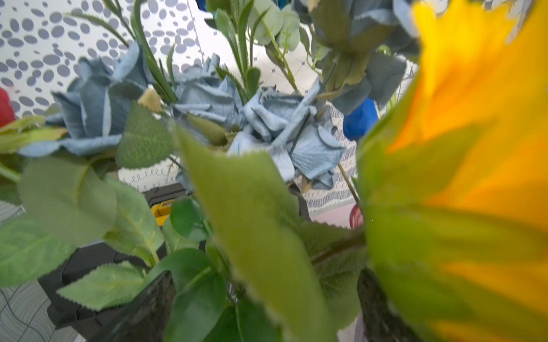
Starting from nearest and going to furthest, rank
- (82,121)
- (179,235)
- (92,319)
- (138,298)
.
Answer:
(138,298) → (82,121) → (179,235) → (92,319)

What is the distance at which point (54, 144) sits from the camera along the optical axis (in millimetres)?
87

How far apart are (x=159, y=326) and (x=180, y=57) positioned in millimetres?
427

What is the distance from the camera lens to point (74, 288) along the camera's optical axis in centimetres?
10.5

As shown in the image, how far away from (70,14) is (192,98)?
0.403 metres

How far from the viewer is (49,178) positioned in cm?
8.3

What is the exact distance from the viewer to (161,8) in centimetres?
35.4

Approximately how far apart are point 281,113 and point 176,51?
0.356 metres

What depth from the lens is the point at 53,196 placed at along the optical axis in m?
0.081

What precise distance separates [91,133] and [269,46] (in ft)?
0.538

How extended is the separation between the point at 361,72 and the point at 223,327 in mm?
168

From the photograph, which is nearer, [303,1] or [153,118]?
[153,118]

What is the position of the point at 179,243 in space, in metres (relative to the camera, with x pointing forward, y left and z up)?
(0.139, 0.065, -0.046)

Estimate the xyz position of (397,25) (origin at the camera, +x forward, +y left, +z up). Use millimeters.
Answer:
(97, -58, 65)

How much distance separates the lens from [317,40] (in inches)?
5.37

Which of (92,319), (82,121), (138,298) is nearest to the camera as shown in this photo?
(138,298)

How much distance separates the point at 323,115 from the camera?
155 millimetres

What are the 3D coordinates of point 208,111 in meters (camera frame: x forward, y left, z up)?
(0.143, 0.047, 0.040)

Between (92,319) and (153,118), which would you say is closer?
(153,118)

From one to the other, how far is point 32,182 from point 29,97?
460mm

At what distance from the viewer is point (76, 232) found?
0.079 metres

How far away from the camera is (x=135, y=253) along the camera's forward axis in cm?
12.3

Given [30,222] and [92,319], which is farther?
[92,319]
